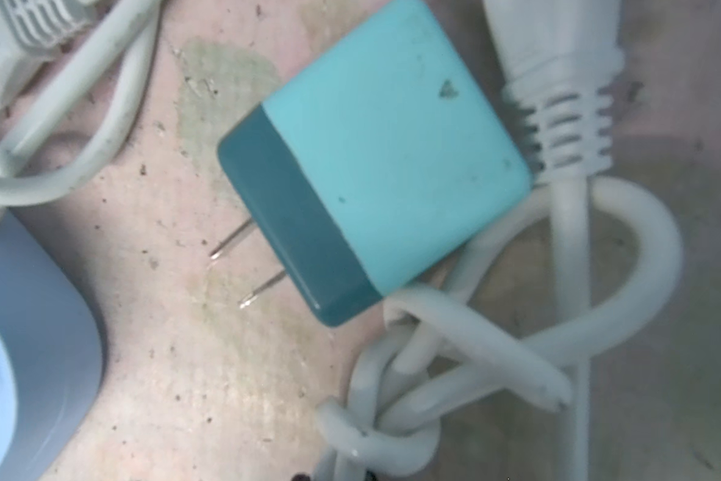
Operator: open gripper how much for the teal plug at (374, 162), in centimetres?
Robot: Somewhere near 4.4 centimetres.
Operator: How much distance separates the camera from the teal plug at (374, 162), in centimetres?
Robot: Depth: 7.1 centimetres.
